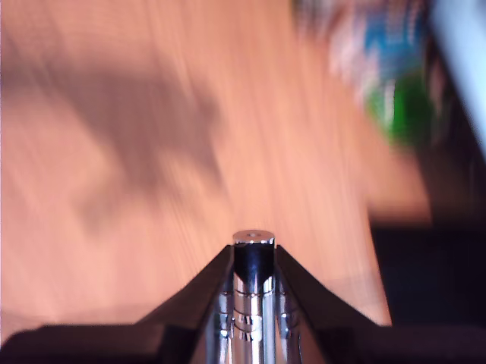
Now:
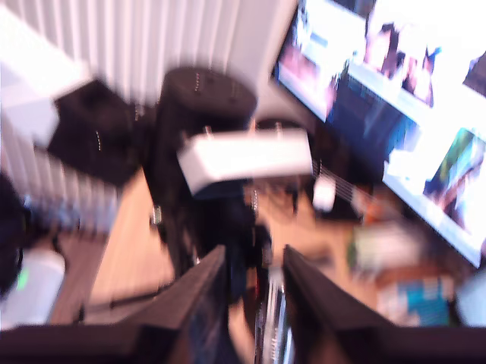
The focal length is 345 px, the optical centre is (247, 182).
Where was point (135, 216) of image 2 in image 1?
out of view
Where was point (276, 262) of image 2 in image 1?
moved
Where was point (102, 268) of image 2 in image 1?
out of view
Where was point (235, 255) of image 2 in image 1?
moved
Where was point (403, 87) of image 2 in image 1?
out of view
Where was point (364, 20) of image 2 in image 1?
out of view
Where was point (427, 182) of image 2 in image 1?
out of view
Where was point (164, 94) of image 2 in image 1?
moved
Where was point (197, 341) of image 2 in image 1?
on the gripper
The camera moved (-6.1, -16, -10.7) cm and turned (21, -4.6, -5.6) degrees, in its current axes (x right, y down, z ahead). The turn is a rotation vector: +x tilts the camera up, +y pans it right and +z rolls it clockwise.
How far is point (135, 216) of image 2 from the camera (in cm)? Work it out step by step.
In image 1: out of view, so can't triangulate
Estimated depth ≈ 61.8 cm
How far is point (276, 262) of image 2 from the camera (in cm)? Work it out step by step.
In image 1: it moved, so can't triangulate
Estimated depth ≈ 21.2 cm
